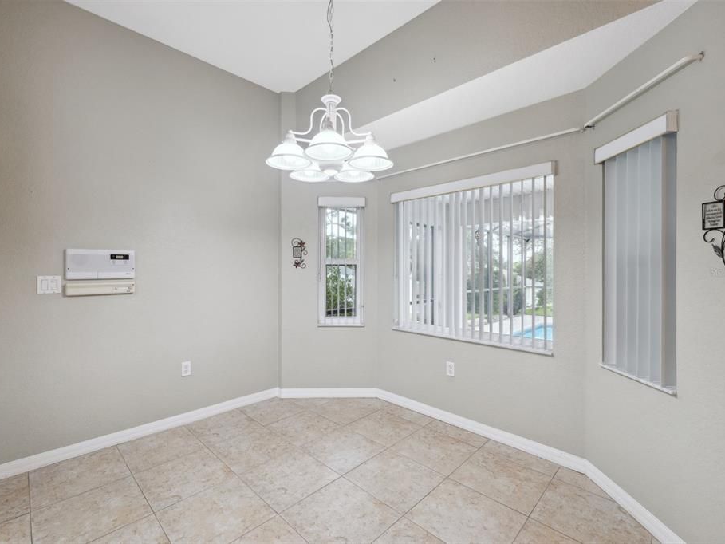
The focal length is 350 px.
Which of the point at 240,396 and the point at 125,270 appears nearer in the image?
the point at 125,270

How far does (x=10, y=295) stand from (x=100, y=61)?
1779 mm

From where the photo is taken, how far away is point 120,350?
8.67ft

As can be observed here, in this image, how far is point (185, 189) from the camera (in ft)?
9.82

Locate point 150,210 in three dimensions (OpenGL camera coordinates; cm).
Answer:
(-173, 50, -279)

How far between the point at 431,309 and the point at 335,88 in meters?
2.26

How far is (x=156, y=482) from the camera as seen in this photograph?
2154mm

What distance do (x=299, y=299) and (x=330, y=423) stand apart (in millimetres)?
1240

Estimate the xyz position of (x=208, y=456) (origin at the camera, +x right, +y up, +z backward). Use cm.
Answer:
(-110, -132, -248)

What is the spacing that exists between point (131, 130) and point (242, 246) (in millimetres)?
1287

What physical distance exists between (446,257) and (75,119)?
3.06 m

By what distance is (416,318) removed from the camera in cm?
345

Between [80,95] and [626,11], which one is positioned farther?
[80,95]

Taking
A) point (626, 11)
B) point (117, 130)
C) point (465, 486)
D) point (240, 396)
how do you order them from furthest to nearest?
point (240, 396), point (117, 130), point (465, 486), point (626, 11)

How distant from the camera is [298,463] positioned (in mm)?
2420

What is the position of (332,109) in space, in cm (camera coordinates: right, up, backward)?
(-16, 84, -182)

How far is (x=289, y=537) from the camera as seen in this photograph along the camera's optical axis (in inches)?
68.6

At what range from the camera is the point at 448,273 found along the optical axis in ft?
10.6

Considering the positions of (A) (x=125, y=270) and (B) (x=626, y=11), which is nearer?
(B) (x=626, y=11)

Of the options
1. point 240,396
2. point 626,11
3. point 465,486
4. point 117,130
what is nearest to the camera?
point 626,11

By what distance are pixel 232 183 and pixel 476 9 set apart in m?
2.38

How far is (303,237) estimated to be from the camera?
11.9 ft

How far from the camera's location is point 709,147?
5.46 feet
